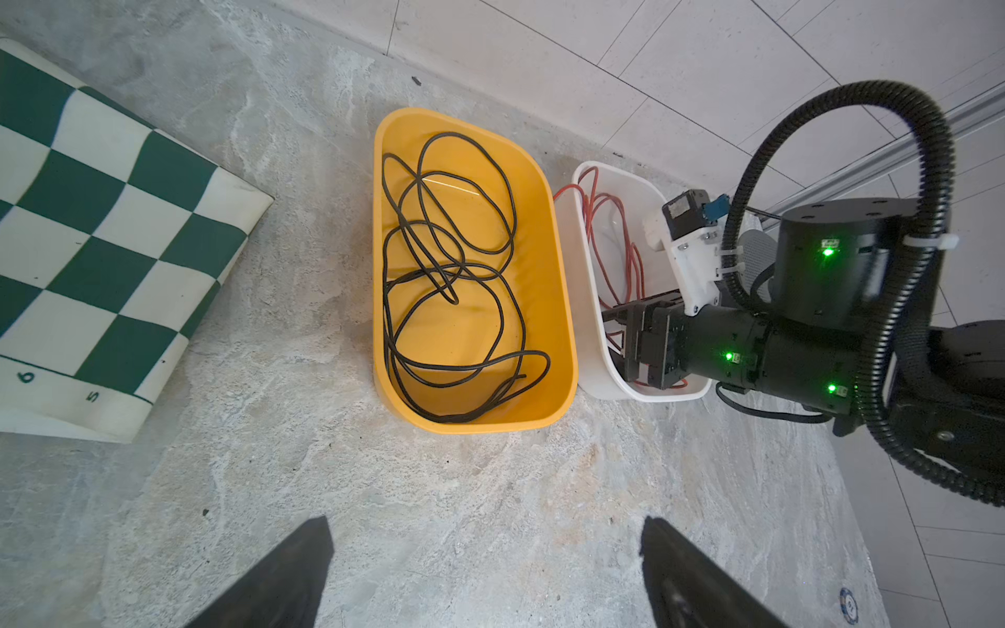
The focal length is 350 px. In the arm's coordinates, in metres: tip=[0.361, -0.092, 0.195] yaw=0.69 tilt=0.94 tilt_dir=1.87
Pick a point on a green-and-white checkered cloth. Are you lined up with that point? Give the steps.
Green-and-white checkered cloth: pixel (98, 233)
Going straight down, the gripper lands at: (359, 505)
Gap right in the picture: about -0.173 m
Gap up in the picture: about 0.145 m
Picture right, in the arm's axes = (cos(yaw), sin(yaw)) = (cos(0.69), sin(0.69)) = (0.771, 0.637)
Picture up, in the arm's axes = (-sin(yaw), cos(yaw)) = (-0.637, 0.771)
Move = gap right * picture right + gap up * picture up = -0.173 * (0.771, 0.637) + 0.145 * (-0.637, 0.771) = (-0.226, 0.002) m
Goal = tip + move = (0.361, -0.092) + (-0.226, 0.002) = (0.135, -0.090) m
Distance to move = sqrt((-0.226)^2 + 0.002^2) = 0.226 m
Lined up (within 0.02 m)? 0.226 >= 0.02, so no
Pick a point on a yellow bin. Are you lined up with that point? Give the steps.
Yellow bin: pixel (566, 304)
Going straight down, the gripper lands at: (359, 505)
Gap right in the picture: about 0.140 m
Gap up in the picture: about 0.145 m
Picture right, in the arm's axes = (cos(yaw), sin(yaw)) = (cos(0.69), sin(0.69)) = (0.771, 0.637)
Picture up, in the arm's axes = (-sin(yaw), cos(yaw)) = (-0.637, 0.771)
Move = gap right * picture right + gap up * picture up = 0.140 * (0.771, 0.637) + 0.145 * (-0.637, 0.771) = (0.016, 0.201) m
Goal = tip + move = (0.361, -0.092) + (0.016, 0.201) = (0.377, 0.109) m
Distance to move = sqrt(0.016^2 + 0.201^2) = 0.202 m
Lined up (within 0.02 m)? 0.202 >= 0.02, so no
